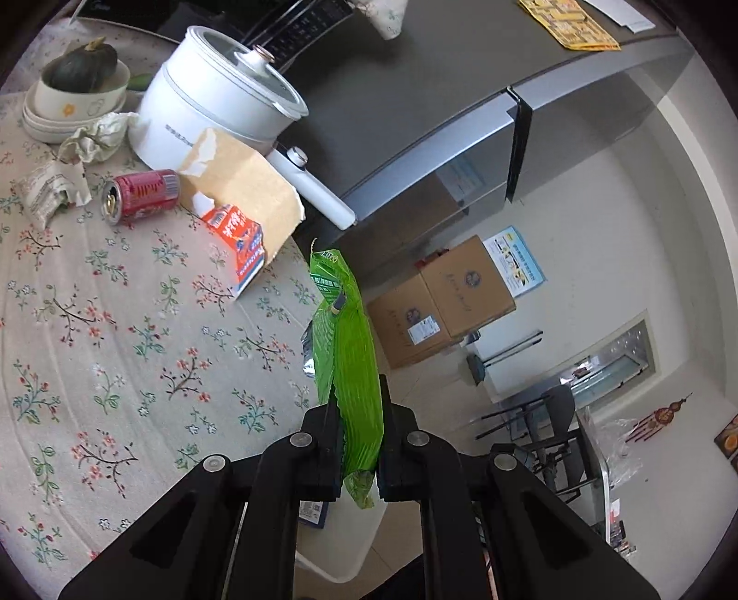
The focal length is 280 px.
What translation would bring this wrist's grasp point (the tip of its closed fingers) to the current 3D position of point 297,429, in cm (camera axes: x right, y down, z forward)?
(-7.3, 10.2, 17.2)

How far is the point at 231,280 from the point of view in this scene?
0.333m

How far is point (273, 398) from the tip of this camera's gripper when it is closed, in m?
0.203

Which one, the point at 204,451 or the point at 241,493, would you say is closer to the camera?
the point at 241,493

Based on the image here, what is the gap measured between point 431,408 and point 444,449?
151.1 cm

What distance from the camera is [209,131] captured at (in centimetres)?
24.2

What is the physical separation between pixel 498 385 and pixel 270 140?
3.009 m

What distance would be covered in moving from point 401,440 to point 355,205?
21.85 inches

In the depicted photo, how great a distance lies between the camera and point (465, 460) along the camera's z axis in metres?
0.072

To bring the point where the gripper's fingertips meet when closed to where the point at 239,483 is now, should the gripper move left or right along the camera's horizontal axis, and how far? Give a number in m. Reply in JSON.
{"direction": "left", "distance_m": 0.034}

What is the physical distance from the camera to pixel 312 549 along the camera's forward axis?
0.988ft

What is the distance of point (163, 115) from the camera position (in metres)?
0.217

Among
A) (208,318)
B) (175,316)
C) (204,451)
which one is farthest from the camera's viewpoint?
(208,318)

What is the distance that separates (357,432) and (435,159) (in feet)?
1.781

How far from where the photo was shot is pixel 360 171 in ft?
1.817

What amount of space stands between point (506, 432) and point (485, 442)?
873 mm

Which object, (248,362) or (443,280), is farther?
(443,280)

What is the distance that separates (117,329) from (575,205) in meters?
3.209

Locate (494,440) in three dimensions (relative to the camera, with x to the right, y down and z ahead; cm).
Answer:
(119.8, 114.6, 215.0)

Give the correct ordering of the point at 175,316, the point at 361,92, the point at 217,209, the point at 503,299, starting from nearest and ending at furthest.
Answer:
the point at 175,316, the point at 217,209, the point at 361,92, the point at 503,299

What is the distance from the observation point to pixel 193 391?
0.223m

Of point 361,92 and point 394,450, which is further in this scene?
point 361,92

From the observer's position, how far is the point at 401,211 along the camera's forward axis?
0.638 meters

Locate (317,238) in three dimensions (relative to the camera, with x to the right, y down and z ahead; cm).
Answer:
(-9.7, -16.4, 61.8)

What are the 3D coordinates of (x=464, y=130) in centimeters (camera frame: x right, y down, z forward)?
(20.3, -35.5, 44.8)

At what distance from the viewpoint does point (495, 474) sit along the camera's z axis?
61 mm

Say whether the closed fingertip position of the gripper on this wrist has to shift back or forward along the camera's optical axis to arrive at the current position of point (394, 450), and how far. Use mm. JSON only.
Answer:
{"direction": "back", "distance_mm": 53}
